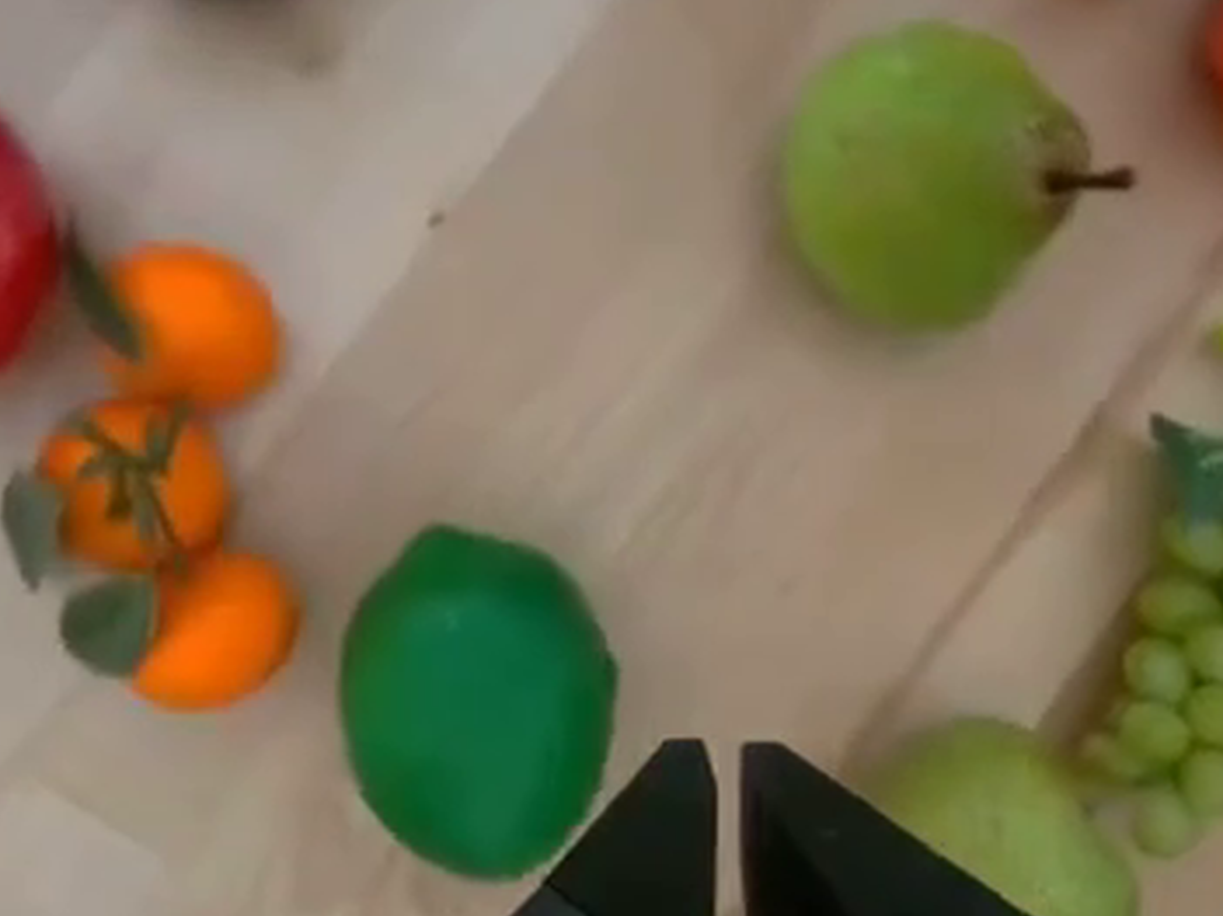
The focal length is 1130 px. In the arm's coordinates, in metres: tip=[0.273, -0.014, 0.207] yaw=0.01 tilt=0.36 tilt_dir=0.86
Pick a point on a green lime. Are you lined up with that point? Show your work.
Green lime: pixel (475, 694)
Spot straight below the gripper: (495, 620)
Gap right in the image ≈ -0.005 m
Gap up in the image ≈ -0.017 m
Image right, in the arm's axes = (cos(yaw), sin(yaw)) = (cos(0.01), sin(0.01)) = (1.000, 0.010)
Image up, in the arm's axes = (-sin(yaw), cos(yaw)) = (-0.010, 1.000)
Move = gap right · image right + gap up · image up = -0.005 · (1.000, 0.010) + (-0.017) · (-0.010, 1.000) = (-0.005, -0.017) m
Goal = tip + move = (0.273, -0.014) + (-0.005, -0.017) = (0.268, -0.031) m
Distance to move = √((-0.005)² + (-0.017)²) = 0.018 m
Lined up (within 0.02 m)? 0.018 < 0.02, so yes
